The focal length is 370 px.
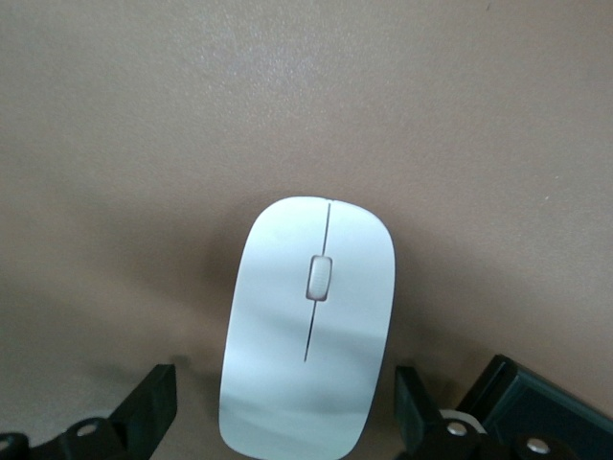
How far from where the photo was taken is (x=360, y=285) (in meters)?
0.138

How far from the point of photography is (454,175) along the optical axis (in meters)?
0.147

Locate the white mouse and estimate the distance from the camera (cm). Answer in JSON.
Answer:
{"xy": [308, 327], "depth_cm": 13.9}

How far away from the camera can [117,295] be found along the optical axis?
15.1 centimetres

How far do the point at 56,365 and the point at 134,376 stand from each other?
0.033m

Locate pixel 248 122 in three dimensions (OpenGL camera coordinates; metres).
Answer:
(-0.023, 0.042, -0.140)

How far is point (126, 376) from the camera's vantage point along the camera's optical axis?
15.9 cm

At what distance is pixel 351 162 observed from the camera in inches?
5.69

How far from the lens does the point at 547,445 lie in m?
0.093

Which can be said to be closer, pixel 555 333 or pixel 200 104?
pixel 200 104

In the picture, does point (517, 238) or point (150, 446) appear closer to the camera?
point (150, 446)

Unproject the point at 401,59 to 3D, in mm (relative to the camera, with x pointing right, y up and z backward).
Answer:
(34, 65, -138)

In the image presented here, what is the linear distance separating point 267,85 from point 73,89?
0.072 meters

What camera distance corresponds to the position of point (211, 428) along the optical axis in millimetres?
165

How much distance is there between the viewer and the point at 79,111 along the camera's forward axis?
13.7 centimetres

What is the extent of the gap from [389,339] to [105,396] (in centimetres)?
12.5

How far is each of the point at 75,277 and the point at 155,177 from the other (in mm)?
53
